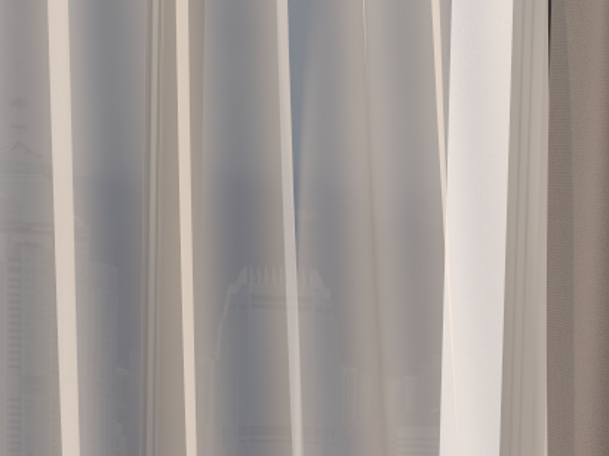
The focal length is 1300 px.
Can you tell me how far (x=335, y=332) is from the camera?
6.43 feet

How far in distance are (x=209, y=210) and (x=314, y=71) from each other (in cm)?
27

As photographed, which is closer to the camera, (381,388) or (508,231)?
(381,388)

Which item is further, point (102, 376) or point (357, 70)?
point (357, 70)

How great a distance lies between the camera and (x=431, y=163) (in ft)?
6.74

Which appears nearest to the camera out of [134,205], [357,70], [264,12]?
[134,205]

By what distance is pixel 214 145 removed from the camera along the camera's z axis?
1.85 m

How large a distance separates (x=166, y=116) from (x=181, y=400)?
0.37m

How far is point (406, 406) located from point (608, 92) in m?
0.72

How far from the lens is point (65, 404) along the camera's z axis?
160 cm

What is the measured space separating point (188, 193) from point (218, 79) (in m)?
0.21

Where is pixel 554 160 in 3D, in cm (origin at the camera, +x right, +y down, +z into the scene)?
(44, -12, 226)

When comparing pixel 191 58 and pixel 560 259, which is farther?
pixel 560 259

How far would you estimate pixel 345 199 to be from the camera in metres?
1.95

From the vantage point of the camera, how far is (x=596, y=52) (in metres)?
2.33

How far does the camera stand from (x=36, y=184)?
5.22 feet

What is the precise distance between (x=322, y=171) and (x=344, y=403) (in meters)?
0.35

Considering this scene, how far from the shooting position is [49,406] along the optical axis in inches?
62.5

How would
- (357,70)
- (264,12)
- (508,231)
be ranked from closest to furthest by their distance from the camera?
(264,12)
(357,70)
(508,231)

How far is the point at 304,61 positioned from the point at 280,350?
1.43 feet

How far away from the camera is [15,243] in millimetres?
1595

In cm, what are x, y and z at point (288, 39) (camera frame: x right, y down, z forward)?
(-2, -26, 185)

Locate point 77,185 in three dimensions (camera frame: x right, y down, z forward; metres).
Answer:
(-0.29, -0.05, 1.73)
